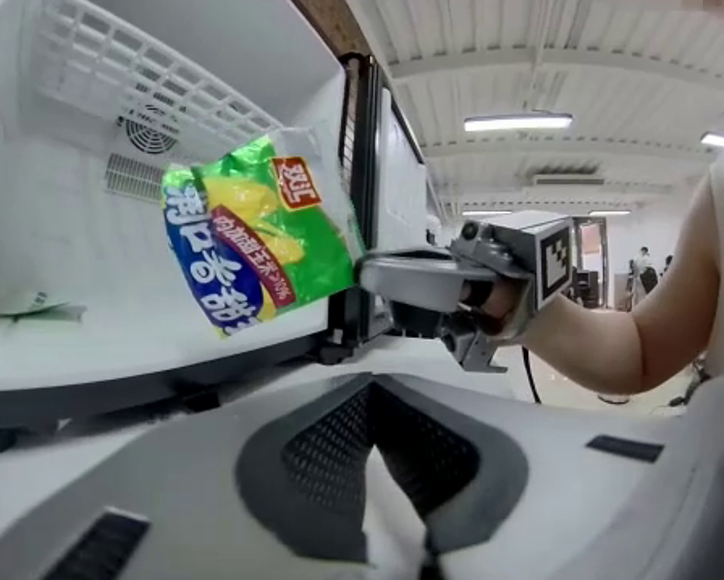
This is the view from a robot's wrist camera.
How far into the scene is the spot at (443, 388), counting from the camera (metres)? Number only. 0.10
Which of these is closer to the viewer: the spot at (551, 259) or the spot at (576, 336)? spot at (551, 259)
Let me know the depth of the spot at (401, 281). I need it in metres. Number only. 0.16
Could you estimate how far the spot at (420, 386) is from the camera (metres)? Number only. 0.10
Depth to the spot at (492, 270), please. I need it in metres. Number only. 0.17
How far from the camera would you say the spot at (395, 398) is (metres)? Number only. 0.09
